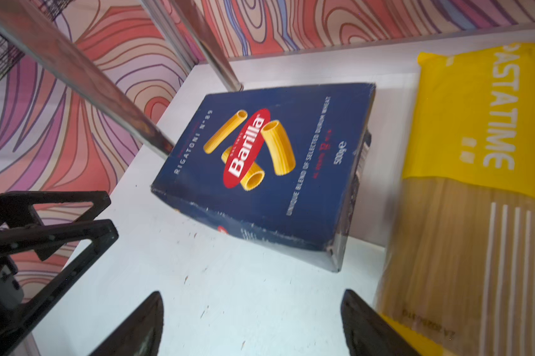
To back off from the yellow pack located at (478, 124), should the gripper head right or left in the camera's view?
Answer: left
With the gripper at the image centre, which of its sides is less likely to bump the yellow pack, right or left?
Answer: left
